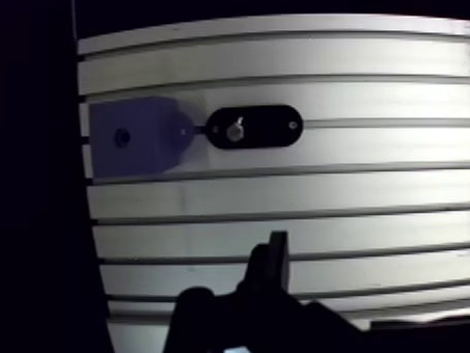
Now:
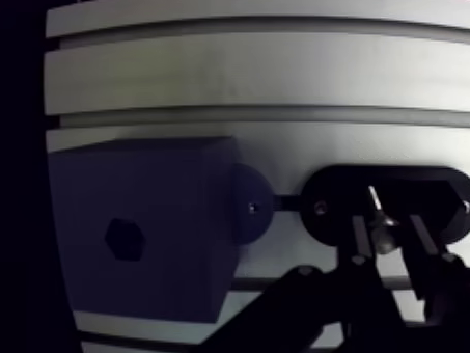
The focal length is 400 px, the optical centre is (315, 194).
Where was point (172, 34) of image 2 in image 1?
[144, 50]
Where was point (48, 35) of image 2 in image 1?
[78, 53]
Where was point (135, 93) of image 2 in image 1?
[127, 81]
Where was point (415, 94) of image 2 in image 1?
[266, 68]
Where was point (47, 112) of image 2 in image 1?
[79, 93]
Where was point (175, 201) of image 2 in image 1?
[144, 118]
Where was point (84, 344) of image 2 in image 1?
[94, 230]
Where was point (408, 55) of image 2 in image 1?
[261, 49]
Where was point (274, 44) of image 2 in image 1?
[193, 51]
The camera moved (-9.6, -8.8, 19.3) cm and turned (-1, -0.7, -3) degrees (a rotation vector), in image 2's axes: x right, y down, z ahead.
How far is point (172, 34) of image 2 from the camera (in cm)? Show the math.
Match in image 1: (144, 50)
Lens distortion: too large to triangulate
Depth by eye ≈ 20.6 cm
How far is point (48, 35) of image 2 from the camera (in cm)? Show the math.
Match in image 1: (78, 53)
Lens distortion: too large to triangulate
Depth by eye ≈ 19.5 cm
